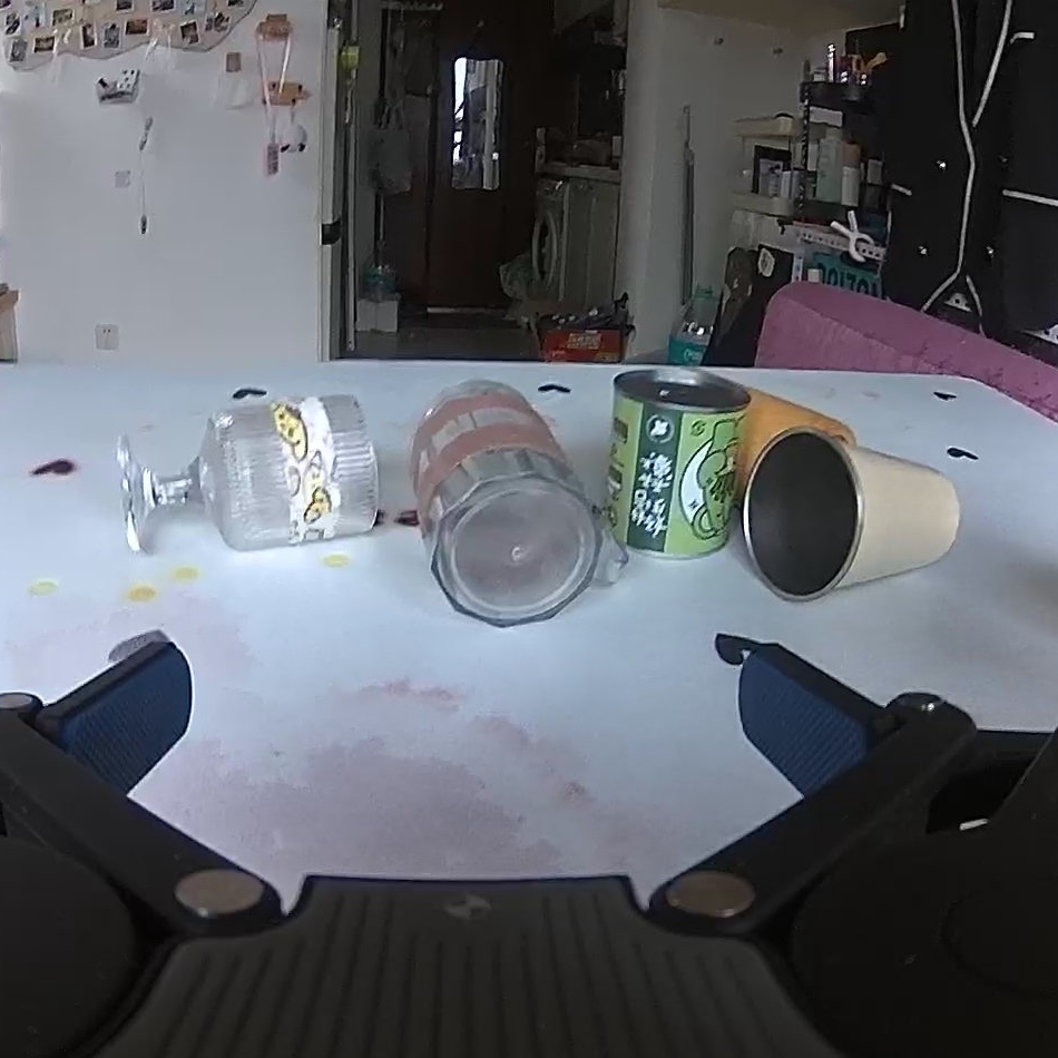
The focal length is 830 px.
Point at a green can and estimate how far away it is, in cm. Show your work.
Position in the image: (674, 450)
Endpoints: (611, 458), (736, 465)
Apparent size = sqrt((736 - 611)**2 + (465 - 458)**2) = 125 px
Actual size ~ 6.5 cm
Distance = focal length * actual size / apparent size = 830 * 6.5 / 125 = 43.2 cm
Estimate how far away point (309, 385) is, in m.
0.68
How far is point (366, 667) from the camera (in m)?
0.32
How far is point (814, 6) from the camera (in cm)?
187.8
